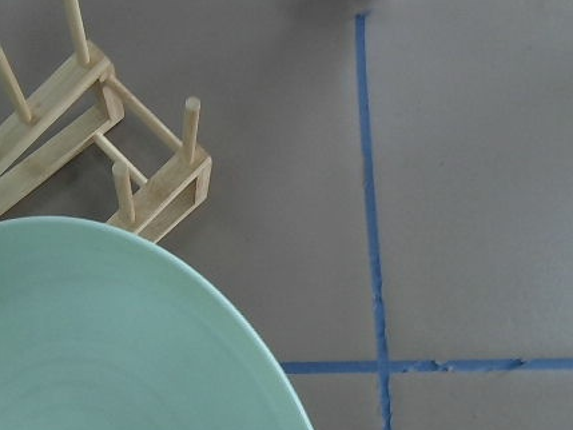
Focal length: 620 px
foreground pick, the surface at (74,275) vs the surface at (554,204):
the surface at (74,275)
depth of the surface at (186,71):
22.9 inches
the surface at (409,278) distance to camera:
21.7 inches
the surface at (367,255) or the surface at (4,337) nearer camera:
the surface at (4,337)
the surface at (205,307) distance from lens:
7.4 inches
